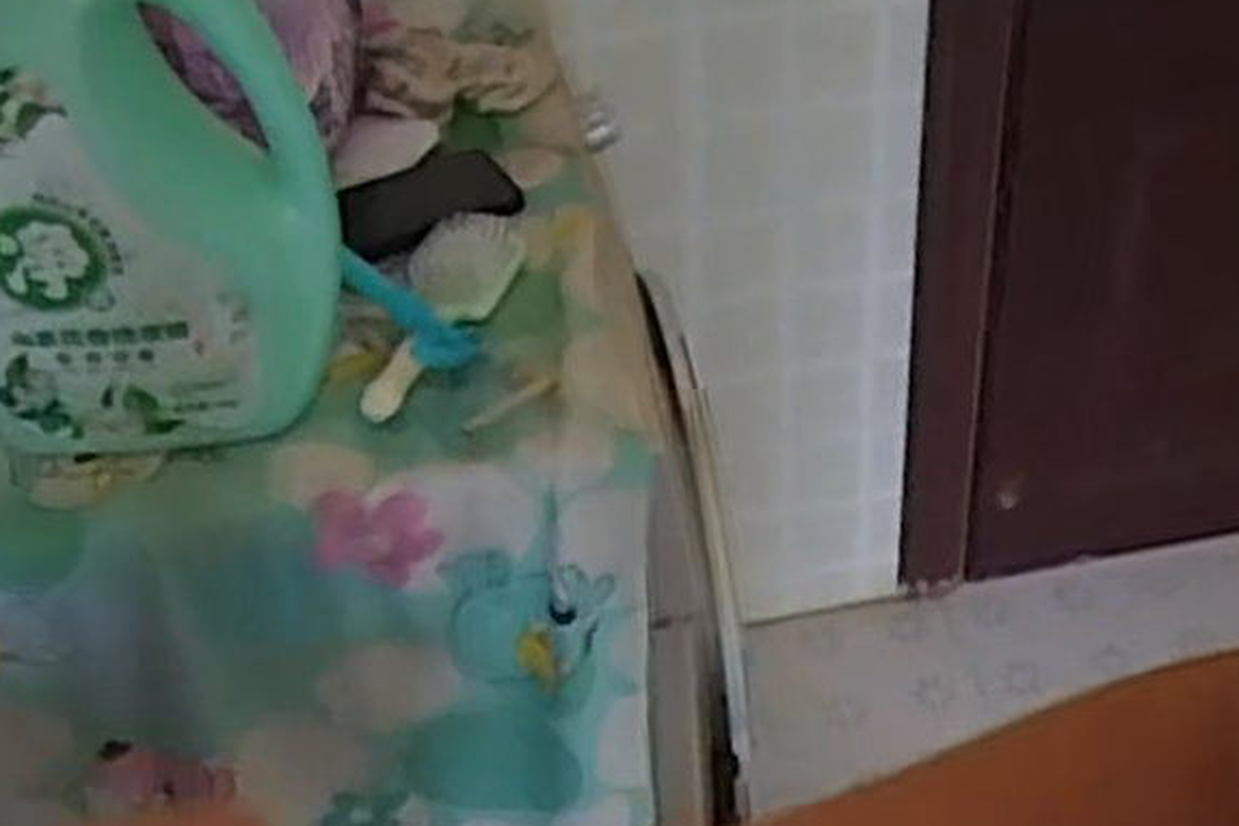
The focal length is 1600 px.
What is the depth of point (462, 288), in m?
0.94
